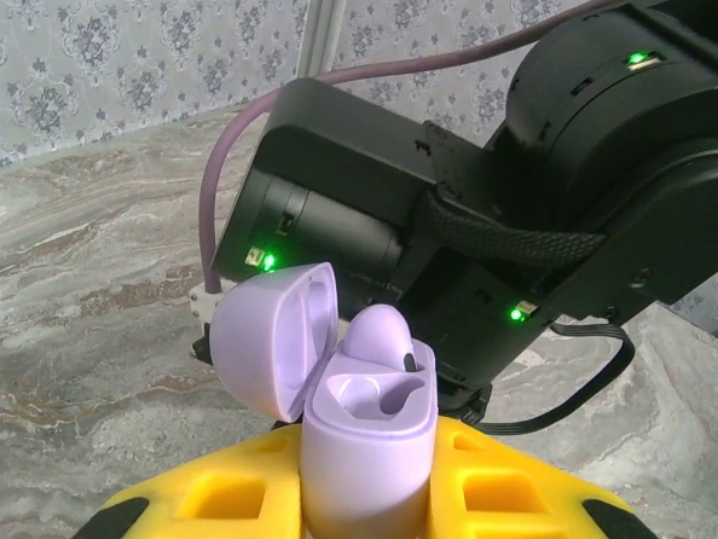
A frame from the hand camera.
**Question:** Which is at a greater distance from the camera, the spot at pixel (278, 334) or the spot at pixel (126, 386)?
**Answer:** the spot at pixel (126, 386)

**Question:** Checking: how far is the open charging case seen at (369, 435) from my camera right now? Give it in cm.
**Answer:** approx. 5.9 cm

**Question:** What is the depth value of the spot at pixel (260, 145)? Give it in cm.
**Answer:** approx. 12.8 cm

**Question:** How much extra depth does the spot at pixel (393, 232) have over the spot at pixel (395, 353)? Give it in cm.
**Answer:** approx. 6.5 cm

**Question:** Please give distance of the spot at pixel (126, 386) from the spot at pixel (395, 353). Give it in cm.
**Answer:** approx. 31.4 cm

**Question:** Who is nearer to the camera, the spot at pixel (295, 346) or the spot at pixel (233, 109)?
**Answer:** the spot at pixel (295, 346)

